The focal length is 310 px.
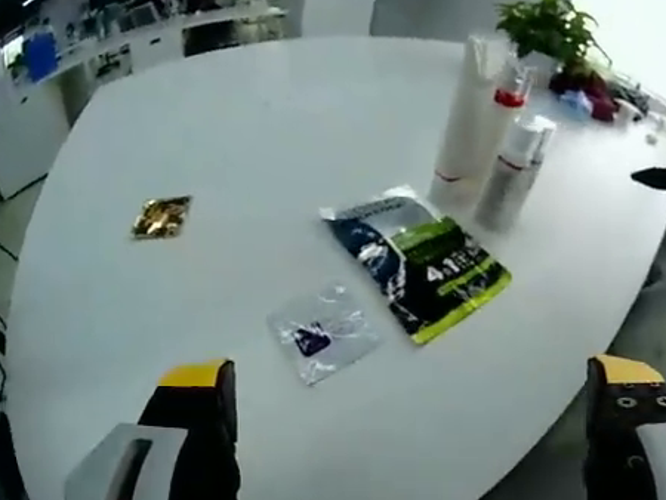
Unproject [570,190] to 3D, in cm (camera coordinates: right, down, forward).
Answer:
(34.9, -8.7, 36.2)

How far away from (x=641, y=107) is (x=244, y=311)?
170.9 centimetres

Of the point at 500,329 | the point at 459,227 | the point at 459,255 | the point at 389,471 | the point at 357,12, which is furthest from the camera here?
the point at 357,12

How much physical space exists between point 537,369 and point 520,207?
0.597ft

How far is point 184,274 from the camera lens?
25.9 cm

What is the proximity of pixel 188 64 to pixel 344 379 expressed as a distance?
939 mm

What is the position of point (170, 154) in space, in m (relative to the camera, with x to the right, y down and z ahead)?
(-0.238, -0.127, 0.390)

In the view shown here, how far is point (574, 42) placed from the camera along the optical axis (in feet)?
1.932

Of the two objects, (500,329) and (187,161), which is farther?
(187,161)

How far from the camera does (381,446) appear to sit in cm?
17.0

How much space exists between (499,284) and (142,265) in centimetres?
33.4

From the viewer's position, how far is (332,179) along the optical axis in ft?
1.149

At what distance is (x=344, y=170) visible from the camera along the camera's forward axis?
36.3cm

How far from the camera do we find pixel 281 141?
16.12 inches

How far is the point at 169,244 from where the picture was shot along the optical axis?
281 mm

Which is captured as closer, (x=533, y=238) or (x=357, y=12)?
(x=533, y=238)

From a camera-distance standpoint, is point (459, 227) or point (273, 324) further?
point (459, 227)

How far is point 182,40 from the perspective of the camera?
1669 mm

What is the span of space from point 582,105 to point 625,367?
2.783 ft

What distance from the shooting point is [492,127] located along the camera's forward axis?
267mm

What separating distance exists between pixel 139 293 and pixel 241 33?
3.297 metres

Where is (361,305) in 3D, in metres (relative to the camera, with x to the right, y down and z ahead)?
(0.022, 0.043, 0.242)

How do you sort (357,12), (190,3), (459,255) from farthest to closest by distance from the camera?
(190,3) > (357,12) > (459,255)
